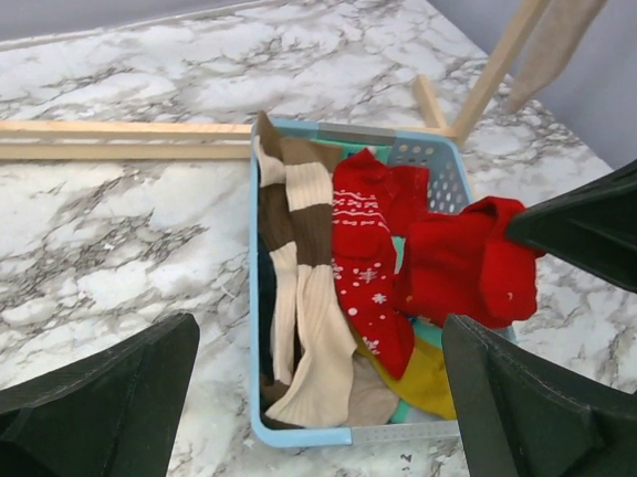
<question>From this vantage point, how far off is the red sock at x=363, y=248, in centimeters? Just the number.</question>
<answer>38.7</answer>
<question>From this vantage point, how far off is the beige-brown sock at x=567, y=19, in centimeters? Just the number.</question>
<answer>32.5</answer>
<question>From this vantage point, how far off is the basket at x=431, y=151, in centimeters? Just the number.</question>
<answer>45.8</answer>
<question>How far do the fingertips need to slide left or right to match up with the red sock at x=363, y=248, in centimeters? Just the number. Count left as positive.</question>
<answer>-2.9</answer>
